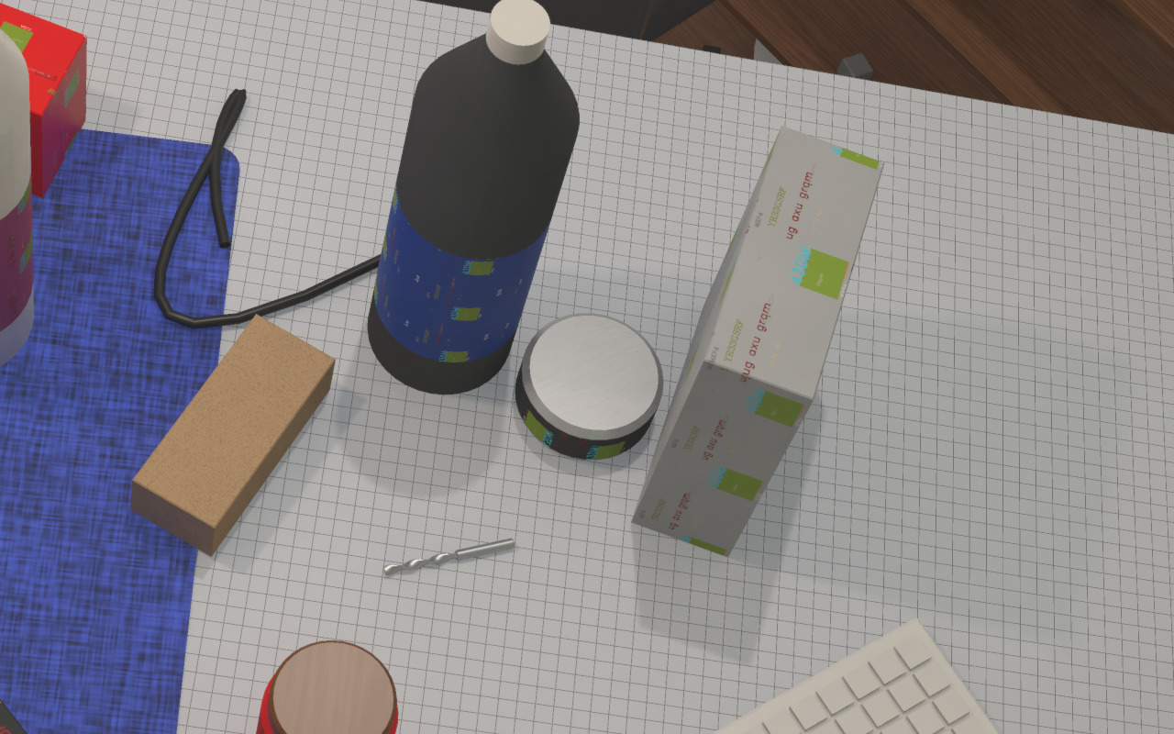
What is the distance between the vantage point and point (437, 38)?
1622 millimetres

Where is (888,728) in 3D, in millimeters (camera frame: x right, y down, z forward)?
(170, 204, 1424)

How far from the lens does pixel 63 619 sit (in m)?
1.384

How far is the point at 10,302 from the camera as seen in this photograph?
1.400 m

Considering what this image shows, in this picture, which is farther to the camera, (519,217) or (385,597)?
(385,597)

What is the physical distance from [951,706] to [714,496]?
183 millimetres

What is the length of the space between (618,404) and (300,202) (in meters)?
0.240

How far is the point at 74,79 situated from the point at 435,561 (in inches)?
13.94

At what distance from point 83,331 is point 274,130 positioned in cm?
18.6

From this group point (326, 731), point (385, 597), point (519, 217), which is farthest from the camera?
point (385, 597)

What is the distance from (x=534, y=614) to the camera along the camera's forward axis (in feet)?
4.717

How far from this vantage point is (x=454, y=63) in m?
1.288

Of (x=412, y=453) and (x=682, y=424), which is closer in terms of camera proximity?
(x=682, y=424)

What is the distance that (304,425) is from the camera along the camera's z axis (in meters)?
1.467

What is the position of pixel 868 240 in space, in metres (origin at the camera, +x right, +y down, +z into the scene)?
(0.179, -0.080, 1.606)

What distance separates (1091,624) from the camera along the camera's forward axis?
150.0 cm

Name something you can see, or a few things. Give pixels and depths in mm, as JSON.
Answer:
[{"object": "box", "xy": [759, 341], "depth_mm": 1319}]

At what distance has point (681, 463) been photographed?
1403mm
